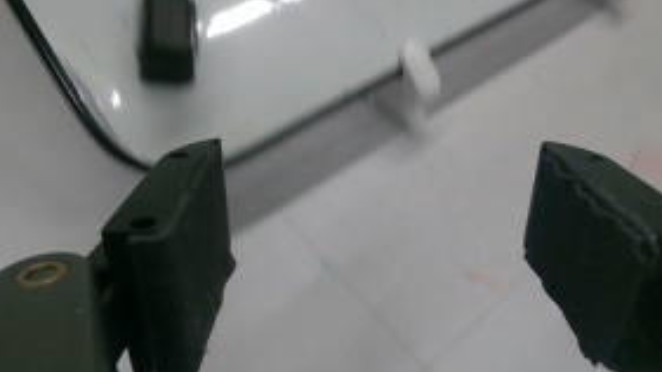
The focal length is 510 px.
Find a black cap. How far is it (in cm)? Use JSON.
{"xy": [166, 38], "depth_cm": 14.8}
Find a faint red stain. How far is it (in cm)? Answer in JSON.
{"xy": [484, 281], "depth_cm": 18.9}
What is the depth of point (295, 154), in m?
0.212
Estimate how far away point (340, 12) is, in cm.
18.7
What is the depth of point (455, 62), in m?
0.256
